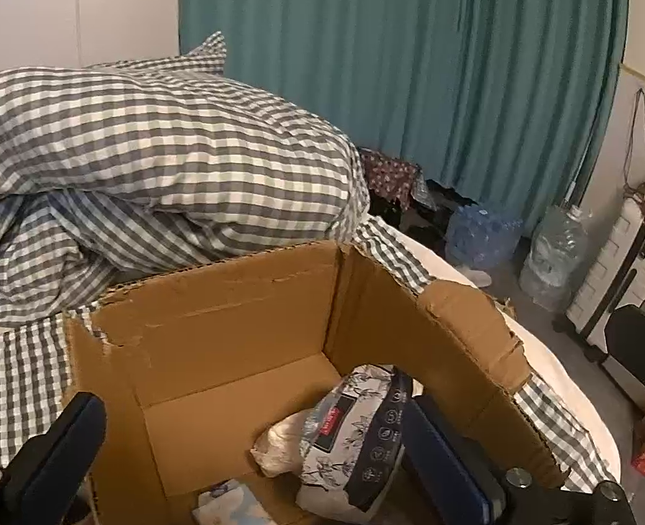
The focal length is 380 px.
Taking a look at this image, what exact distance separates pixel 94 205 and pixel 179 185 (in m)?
0.12

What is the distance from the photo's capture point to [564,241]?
145.0 centimetres

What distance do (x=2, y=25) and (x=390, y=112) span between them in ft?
5.98

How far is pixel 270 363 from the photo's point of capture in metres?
0.39

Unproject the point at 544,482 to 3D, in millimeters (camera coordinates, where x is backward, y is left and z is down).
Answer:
(-186, -151, 133)

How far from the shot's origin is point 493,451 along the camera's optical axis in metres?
0.23

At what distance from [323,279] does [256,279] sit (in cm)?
7.0

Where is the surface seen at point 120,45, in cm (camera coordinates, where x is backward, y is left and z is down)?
(-97.7, 61.5, -72.9)

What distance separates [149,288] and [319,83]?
158.5 centimetres

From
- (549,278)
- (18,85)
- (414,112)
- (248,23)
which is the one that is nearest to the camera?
(18,85)

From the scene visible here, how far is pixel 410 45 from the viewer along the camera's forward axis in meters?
1.73

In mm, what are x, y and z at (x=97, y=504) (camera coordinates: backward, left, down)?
(-132, 103, 116)

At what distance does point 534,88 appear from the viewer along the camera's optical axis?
1.68 meters

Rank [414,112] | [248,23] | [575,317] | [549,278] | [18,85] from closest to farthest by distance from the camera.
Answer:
[18,85] → [248,23] → [575,317] → [549,278] → [414,112]

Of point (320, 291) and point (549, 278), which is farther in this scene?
point (549, 278)

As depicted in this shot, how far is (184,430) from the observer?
0.32 metres

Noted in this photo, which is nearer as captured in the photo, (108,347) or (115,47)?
(108,347)

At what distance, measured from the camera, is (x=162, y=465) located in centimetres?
28.9

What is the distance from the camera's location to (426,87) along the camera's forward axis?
1.94m

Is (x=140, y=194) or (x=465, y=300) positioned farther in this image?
(x=140, y=194)

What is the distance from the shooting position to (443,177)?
234.8cm

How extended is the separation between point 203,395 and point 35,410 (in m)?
0.20

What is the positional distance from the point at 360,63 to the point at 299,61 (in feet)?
1.15
